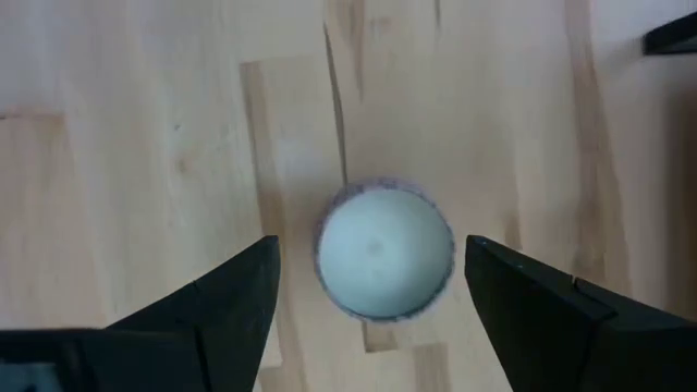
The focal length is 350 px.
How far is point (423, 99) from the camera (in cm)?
17.5
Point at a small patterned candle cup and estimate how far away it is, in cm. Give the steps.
Position in the image: (384, 252)
Edges: (316, 248), (453, 258)
Span in pixels = sqrt((453 - 316)^2 + (258 - 248)^2) = 137 px
True span: about 5.9 cm
Distance from the camera = focal length * true span / span in pixels = 350 * 5.9 / 137 = 15.1 cm
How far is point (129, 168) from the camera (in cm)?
17.3
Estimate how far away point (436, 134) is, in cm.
17.7
